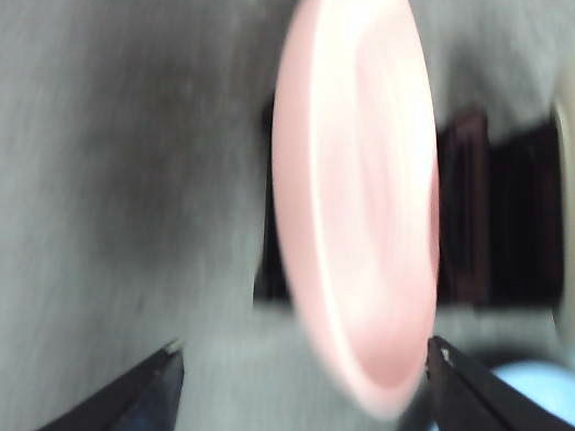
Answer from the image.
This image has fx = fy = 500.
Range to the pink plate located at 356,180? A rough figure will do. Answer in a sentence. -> Measured from the camera, the pink plate located at 356,180 is 26 centimetres away.
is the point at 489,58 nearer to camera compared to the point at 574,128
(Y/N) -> N
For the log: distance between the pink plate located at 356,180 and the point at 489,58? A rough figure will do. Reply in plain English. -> Straight-line distance, the pink plate located at 356,180 to the point at 489,58: 21 centimetres.
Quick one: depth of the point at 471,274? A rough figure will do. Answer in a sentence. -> The distance from the camera to the point at 471,274 is 28 centimetres.
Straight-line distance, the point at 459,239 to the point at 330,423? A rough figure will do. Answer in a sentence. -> A string stretched from the point at 459,239 to the point at 330,423 would measure 14 centimetres.
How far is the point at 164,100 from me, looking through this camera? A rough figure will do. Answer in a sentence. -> The point at 164,100 lies at roughly 30 centimetres from the camera.
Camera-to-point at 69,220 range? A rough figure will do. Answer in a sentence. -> The point at 69,220 sits 27 centimetres from the camera.
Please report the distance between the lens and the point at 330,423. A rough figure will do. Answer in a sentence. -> As far as I can tell, the point at 330,423 is 30 centimetres from the camera.
